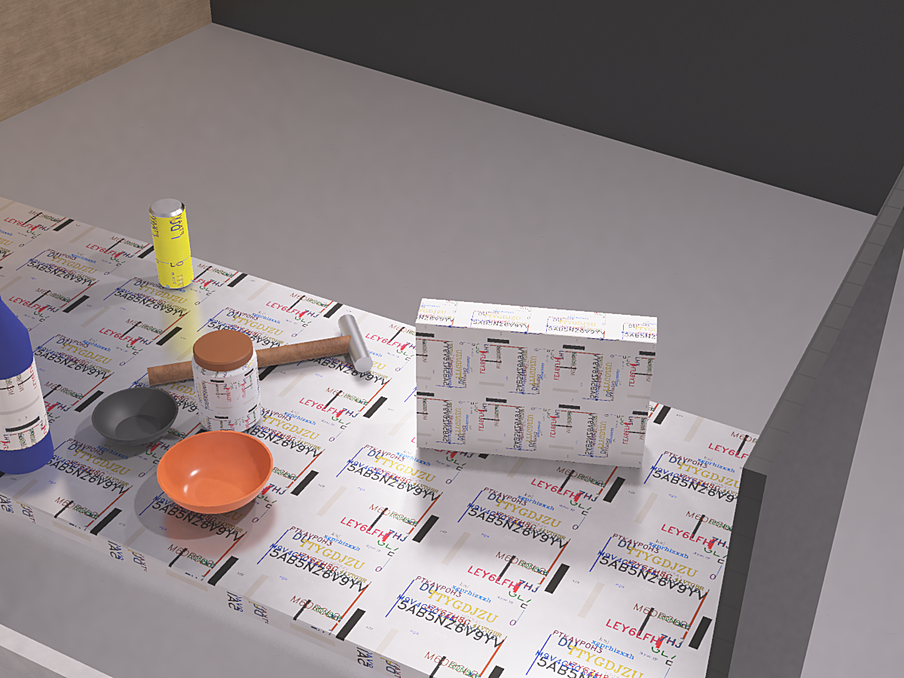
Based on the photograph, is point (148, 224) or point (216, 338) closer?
point (216, 338)

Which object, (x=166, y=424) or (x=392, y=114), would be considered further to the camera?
(x=392, y=114)

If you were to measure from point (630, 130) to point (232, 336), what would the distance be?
9.680 ft

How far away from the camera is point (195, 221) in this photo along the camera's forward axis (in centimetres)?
404.4

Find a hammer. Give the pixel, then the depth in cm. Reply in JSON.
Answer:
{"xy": [287, 354], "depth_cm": 186.2}

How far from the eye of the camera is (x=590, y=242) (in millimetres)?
3957

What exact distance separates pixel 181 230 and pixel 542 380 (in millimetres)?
655

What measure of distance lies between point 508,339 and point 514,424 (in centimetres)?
13.3

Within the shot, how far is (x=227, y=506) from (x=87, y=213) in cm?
270.2

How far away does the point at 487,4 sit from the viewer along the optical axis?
4.529m

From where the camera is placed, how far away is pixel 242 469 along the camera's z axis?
5.511ft

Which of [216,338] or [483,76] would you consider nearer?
[216,338]

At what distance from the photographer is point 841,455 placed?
156.5 centimetres

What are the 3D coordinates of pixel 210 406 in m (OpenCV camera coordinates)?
(-0.314, 0.088, 1.720)

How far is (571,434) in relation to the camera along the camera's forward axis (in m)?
1.682

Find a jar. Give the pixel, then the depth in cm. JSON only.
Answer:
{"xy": [226, 380], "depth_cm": 169.2}

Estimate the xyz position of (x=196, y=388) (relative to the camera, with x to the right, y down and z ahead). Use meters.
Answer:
(-0.334, 0.064, 1.726)

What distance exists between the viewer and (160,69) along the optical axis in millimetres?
4947

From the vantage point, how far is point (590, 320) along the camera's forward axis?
63.78 inches
